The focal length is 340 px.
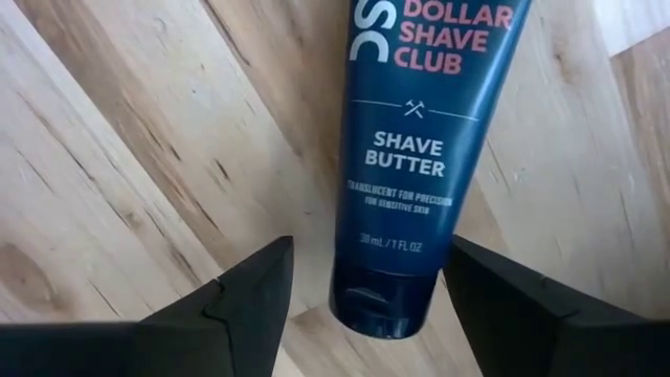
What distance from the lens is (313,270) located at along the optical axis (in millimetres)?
117

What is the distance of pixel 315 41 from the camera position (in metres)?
0.093

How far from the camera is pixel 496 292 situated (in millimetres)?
76

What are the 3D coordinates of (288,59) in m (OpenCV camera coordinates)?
(-0.015, -0.036, 0.095)

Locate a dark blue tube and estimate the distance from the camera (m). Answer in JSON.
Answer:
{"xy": [412, 157], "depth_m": 0.078}

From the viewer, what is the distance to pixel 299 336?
12.6cm

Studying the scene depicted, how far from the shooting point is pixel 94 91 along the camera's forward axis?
0.100 m

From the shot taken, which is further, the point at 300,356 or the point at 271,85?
the point at 300,356

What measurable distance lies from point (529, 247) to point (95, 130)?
0.468ft

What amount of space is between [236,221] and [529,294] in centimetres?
8.6

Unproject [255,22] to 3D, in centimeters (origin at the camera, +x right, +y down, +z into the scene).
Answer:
(-2.4, -4.5, 9.2)

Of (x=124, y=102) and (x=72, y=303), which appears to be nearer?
(x=124, y=102)

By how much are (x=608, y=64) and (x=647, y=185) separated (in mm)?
40

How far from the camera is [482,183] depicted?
10.4cm

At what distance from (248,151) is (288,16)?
0.131 ft

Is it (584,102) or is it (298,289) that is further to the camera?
(298,289)

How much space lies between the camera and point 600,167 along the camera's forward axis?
0.101m

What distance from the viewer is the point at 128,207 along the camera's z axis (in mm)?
112
